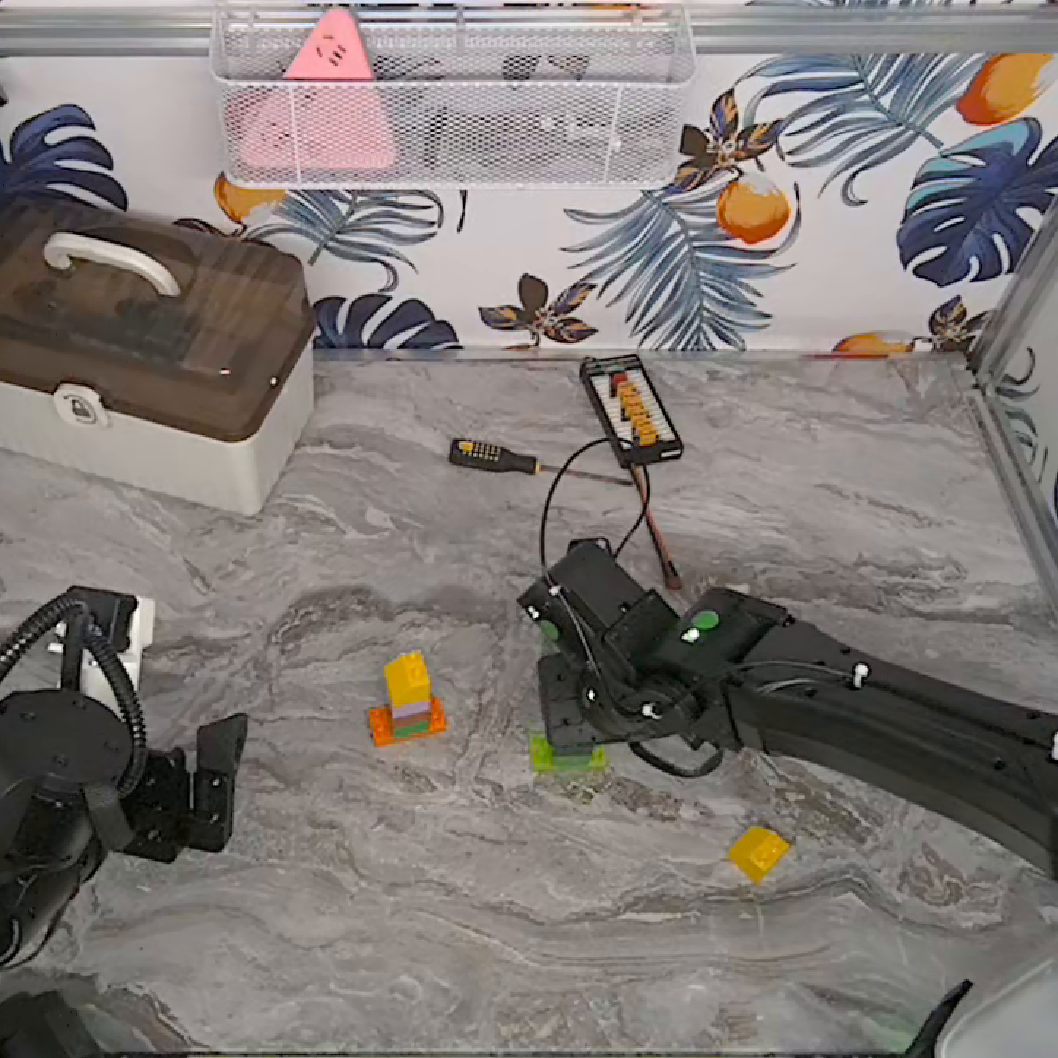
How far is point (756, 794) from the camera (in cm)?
91.4
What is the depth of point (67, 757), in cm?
46.6
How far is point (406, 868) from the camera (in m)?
0.878
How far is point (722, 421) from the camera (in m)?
1.181
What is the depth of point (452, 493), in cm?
111.8
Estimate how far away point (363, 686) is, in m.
0.979
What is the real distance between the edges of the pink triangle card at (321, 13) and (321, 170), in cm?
12.5
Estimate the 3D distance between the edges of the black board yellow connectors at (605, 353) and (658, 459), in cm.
14.4
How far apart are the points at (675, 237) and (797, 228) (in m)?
0.125
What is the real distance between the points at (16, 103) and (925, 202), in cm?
90.1
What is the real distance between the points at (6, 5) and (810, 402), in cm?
89.4
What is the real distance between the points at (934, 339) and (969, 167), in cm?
23.7
